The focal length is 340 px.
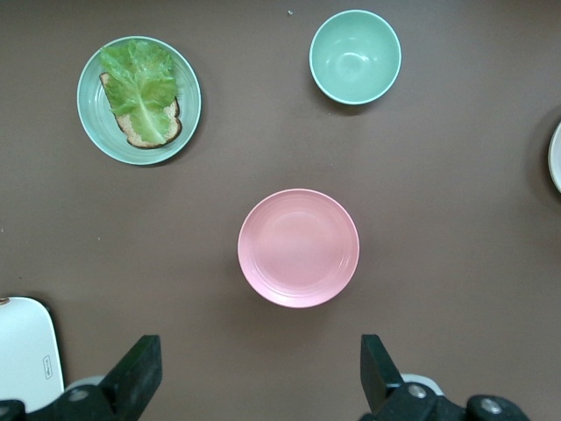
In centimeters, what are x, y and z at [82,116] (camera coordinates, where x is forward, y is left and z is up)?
(54.0, 32.1, 15.7)

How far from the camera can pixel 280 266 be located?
576 mm

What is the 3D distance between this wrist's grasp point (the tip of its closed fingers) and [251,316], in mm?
444

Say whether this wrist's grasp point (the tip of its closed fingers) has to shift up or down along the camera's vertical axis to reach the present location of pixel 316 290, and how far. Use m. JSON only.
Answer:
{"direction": "down", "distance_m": 0.065}

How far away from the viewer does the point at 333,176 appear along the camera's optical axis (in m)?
0.56

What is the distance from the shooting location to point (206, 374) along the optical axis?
60.1 cm

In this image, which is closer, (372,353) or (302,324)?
(372,353)

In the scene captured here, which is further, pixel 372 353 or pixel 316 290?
pixel 316 290

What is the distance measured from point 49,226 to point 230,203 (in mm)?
318

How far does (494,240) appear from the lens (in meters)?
0.57

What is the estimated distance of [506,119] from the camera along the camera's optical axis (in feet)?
1.80

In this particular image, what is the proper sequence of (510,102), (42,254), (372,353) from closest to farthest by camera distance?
1. (372,353)
2. (510,102)
3. (42,254)

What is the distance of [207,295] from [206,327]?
0.06 metres

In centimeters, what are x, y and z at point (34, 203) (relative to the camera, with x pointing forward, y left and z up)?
(57.9, 42.8, 1.8)

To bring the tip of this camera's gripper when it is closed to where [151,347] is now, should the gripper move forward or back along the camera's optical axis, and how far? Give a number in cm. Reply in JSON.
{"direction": "back", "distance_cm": 2.5}

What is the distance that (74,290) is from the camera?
1.943 feet

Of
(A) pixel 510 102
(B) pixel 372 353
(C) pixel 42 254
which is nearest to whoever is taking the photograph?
(B) pixel 372 353

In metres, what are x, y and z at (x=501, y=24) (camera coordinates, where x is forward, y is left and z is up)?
(0.536, -0.348, 0.302)

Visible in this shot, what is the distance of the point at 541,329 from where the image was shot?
0.58 metres

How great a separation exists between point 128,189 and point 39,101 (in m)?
0.21

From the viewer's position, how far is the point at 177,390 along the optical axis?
0.61 meters

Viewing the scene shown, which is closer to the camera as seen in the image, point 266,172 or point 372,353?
point 372,353

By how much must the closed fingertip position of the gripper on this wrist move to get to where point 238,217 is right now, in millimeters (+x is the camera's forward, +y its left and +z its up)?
(411, 65, 56)

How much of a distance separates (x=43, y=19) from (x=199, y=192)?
37.7 centimetres

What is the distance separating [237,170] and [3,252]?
436mm

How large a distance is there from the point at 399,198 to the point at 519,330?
0.31 meters

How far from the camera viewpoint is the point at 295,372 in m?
0.60
